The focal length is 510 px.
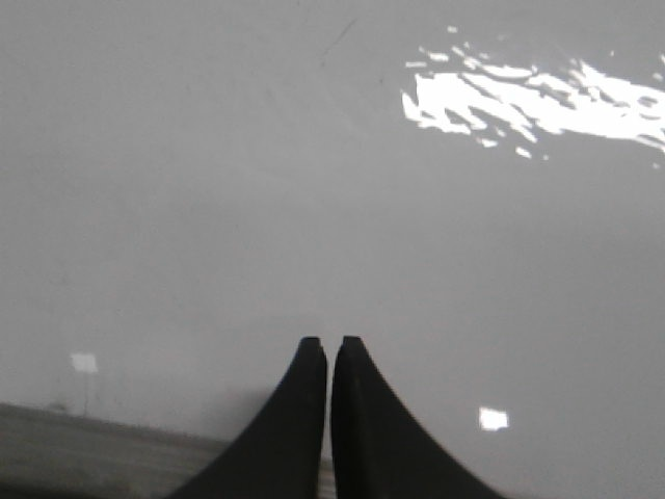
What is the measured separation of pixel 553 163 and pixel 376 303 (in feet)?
0.220

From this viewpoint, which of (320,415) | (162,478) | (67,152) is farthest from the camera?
(67,152)

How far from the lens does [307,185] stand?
156 millimetres

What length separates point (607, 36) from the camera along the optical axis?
0.525ft

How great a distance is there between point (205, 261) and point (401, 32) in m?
0.093

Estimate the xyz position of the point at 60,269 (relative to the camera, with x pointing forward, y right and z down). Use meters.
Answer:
(0.152, -0.080, 0.012)

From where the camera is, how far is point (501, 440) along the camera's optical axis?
0.141 meters

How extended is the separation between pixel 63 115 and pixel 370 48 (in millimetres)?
97

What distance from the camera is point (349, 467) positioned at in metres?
0.084

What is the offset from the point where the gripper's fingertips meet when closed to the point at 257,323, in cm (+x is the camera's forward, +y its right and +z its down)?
(3.3, -2.2, -0.5)

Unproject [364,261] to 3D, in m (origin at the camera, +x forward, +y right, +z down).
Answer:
(0.151, 0.009, 0.010)

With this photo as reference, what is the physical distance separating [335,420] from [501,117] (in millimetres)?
103

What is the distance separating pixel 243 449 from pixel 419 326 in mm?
85

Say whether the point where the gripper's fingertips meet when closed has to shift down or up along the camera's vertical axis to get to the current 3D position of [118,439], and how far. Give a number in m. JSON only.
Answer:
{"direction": "down", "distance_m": 0.025}

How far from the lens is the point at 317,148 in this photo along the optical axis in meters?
0.157

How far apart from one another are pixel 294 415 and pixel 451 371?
0.250 feet

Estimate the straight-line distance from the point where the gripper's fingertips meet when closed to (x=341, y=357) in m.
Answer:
0.017

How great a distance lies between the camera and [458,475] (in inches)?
2.62

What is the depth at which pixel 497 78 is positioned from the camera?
0.160m

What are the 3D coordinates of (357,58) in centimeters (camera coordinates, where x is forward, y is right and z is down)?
(16.1, 0.8, -5.3)

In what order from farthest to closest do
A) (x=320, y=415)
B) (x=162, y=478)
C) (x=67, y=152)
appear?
(x=67, y=152), (x=162, y=478), (x=320, y=415)

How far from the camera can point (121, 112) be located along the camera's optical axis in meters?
0.160

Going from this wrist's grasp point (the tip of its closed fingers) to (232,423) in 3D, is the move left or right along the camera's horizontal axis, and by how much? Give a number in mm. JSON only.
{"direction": "left", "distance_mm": 28}

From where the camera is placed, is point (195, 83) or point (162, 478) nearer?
point (162, 478)

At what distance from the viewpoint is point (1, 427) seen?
0.467 feet

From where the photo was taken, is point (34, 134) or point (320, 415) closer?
point (320, 415)
